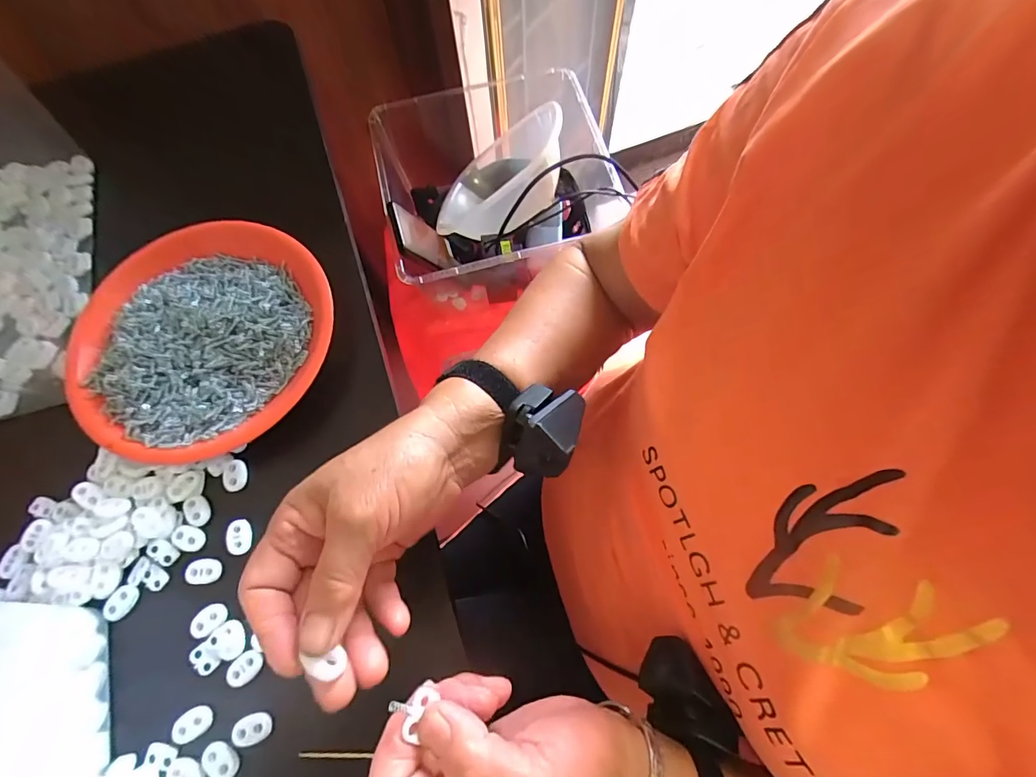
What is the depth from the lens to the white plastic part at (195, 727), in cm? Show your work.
Edge pixels: (171, 739), (212, 709)
Real span across the view ≈ 3.1 cm
Apparent span = √((212 - 171)² + (739 - 709)²) = 51 px
Focal length ≈ 450 px
Depth = focal length · real span / apparent span = 450 · 3.1 / 51 = 27.4 cm
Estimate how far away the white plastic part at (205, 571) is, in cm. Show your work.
Edge pixels: (184, 571), (222, 571)
Real span across the view ≈ 2.6 cm
Apparent span = 222 - 184 = 38 px
Depth = focal length · real span / apparent span = 450 · 2.6 / 38 = 30.8 cm
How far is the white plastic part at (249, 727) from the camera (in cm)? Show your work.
Edge pixels: (231, 738), (273, 722)
Real span across the view ≈ 2.7 cm
Apparent span = √((273 - 231)² + (738 - 722)²) = 45 px
Depth = focal length · real span / apparent span = 450 · 2.7 / 45 = 27.0 cm
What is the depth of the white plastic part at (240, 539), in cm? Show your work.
Edge pixels: (239, 519), (239, 555)
Real span across the view ≈ 2.5 cm
Apparent span = 555 - 519 = 36 px
Depth = focal length · real span / apparent span = 450 · 2.5 / 36 = 31.2 cm
